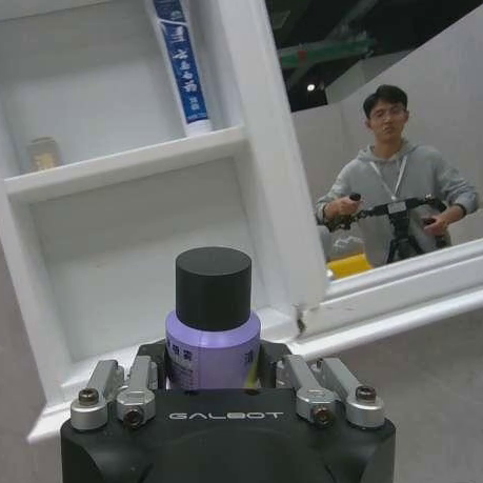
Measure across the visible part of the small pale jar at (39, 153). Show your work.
Actual size: about 3.1 cm
Edge pixels: (29, 156), (58, 150)
Size in pixels = sqrt((58 - 29)^2 + (156 - 150)^2) = 30 px
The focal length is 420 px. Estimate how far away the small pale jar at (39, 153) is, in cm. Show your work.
Depth = focal length * actual size / size in pixels = 420 * 3.1 / 30 = 43.4 cm
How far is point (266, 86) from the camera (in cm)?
40.2
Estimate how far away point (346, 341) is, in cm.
41.5
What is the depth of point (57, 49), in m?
0.465
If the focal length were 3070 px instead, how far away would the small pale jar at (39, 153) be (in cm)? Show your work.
Depth = focal length * actual size / size in pixels = 3070 * 3.1 / 30 = 317.2 cm
